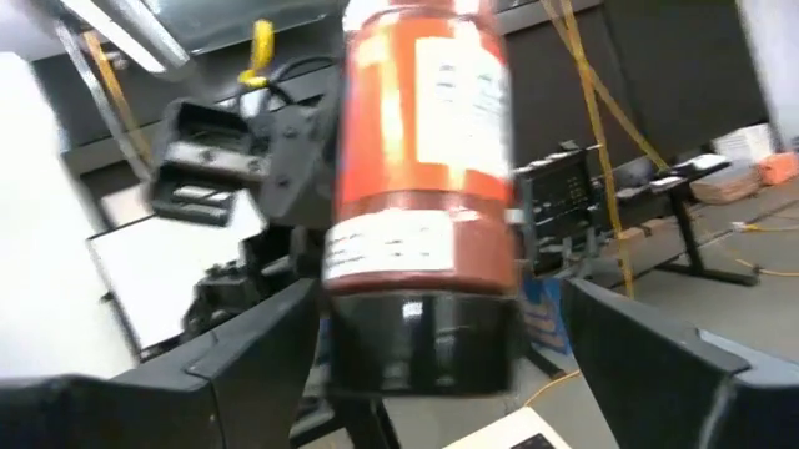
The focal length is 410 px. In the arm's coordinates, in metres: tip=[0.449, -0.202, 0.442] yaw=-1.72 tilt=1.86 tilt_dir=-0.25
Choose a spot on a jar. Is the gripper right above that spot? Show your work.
Jar: pixel (425, 187)
Going straight down, the gripper lands at: (448, 293)
Gap right in the picture ~ 0.002 m
Gap up in the picture ~ -0.016 m (measured in the arm's xy plane; from this camera angle, the point appears above the landing spot)
Picture right, in the arm's axes = (cos(yaw), sin(yaw)) = (cos(-1.72), sin(-1.72)) = (-0.149, -0.989)
Picture up, in the arm's axes = (-sin(yaw), cos(yaw)) = (0.989, -0.149)
Move = gap right * picture right + gap up * picture up = 0.002 * (-0.149, -0.989) + (-0.016) * (0.989, -0.149) = (-0.016, 0.000) m
New position = tip + move = (0.449, -0.202) + (-0.016, 0.000) = (0.433, -0.202) m
Length of the move = sqrt((-0.016)**2 + 0.000**2) = 0.016 m
Lined up (within 0.02 m)? 0.016 < 0.02, so yes
